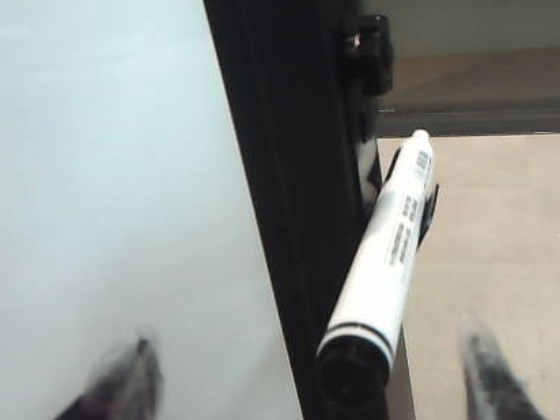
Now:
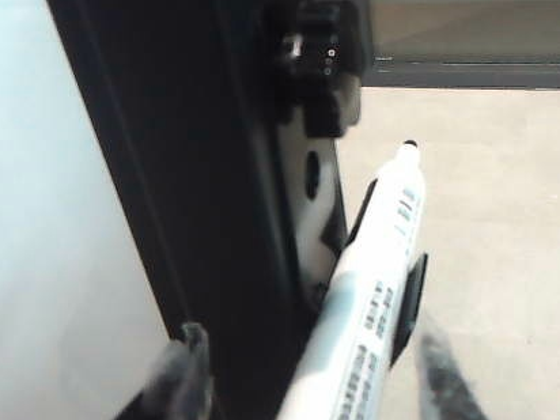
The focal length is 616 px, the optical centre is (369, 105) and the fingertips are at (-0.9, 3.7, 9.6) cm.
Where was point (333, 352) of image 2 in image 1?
[385, 224]
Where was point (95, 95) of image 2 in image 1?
[238, 70]
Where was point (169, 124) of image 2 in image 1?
[285, 89]
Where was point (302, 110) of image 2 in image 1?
[360, 80]
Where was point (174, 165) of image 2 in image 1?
[287, 115]
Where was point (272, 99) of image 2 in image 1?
[343, 73]
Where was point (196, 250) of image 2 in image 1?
[297, 172]
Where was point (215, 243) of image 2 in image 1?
[309, 166]
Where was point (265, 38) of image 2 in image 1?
[338, 38]
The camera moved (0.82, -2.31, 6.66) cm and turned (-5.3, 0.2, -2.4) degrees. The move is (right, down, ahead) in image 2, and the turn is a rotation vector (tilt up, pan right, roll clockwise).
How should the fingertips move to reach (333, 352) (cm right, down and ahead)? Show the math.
In image 1: (385, 224)
Lens distortion: small
Without the rotation = (385, 224) rotated by (5.3, -0.2, 2.4) degrees = (379, 166)
Disparity in y = 166 - 352 = -186 px
Pixels from centre = 166 - 105 = 61 px
Depth = (focal length * move down - pixels from centre * move ahead) / disparity = (616 * (-2.31) - 61 * 6.66) / (-186) = (-1422.96 - 406.26) / (-186) = -1829.22 / (-186) = 9.8 cm
Right of the camera = (x - centre x) * depth / focal length = (333 - 369) * 9.8 / 616 = -0.6 cm
Down from the camera = (y - centre y) * depth / focal length = (352 - 105) * 9.8 / 616 = 3.9 cm
Offset = (right, down, depth) - fingertips = (-0.6, 3.9, 9.8) - (-0.9, 3.7, 9.6) = (0.3, 0.2, 0.2) cm
Would the fingertips close on that exact spot? yes
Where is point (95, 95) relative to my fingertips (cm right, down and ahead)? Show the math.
In image 1: (238, 70)
Lens distortion: small
Without the rotation = (238, 70) rotated by (5.3, -0.2, 2.4) degrees = (237, 7)
Disparity in x = 237 - 95 = 142 px
Pixels from centre = 237 - 369 = -132 px
Depth = (focal length * move right - pixels from centre * move ahead) / disparity = (616 * 0.82 - (-132) * 6.66) / 142 = (505.12 - (-879.12)) / 142 = 1384.24 / 142 = 9.7 cm
Right of the camera = (x - centre x) * depth / focal length = (95 - 369) * 9.7 / 616 = -4.3 cm
Down from the camera = (y - centre y) * depth / focal length = (95 - 105) * 9.7 / 616 = -0.2 cm
Offset = (right, down, depth) - fingertips = (-4.3, -0.2, 9.7) - (-0.9, 3.7, 9.6) = (-3.4, -3.9, 0.1) cm
Would the fingertips close on that exact spot? no
